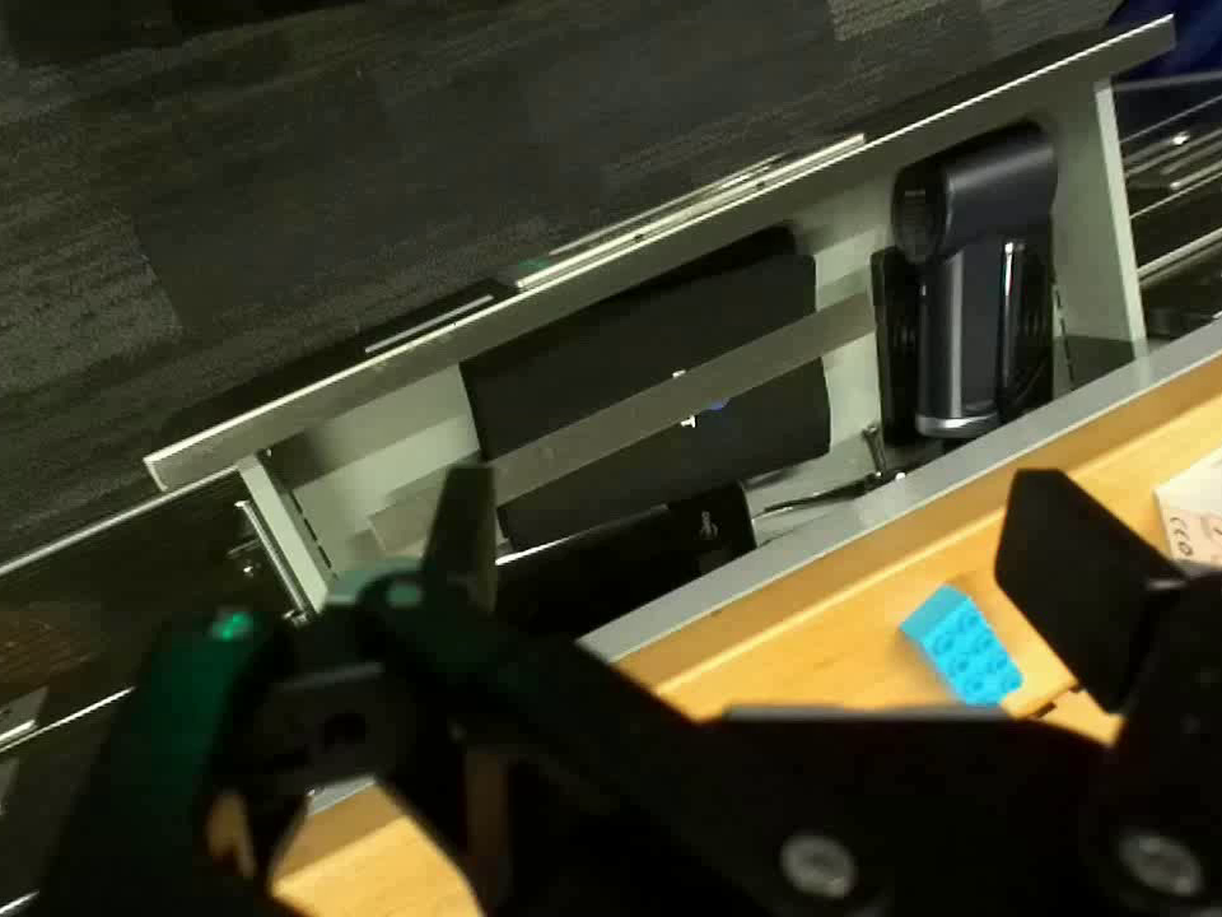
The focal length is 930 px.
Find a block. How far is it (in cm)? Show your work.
Location: (950, 632)
Edge pixels: (925, 602), (1004, 696)
Apparent size = sqrt((1004 - 925)**2 + (696 - 602)**2) = 123 px
Actual size ~ 5.7 cm
Distance from the camera = focal length * actual size / apparent size = 930 * 5.7 / 123 = 43.1 cm
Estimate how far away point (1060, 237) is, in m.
0.630
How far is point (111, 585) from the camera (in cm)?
130.2
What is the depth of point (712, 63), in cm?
138.5
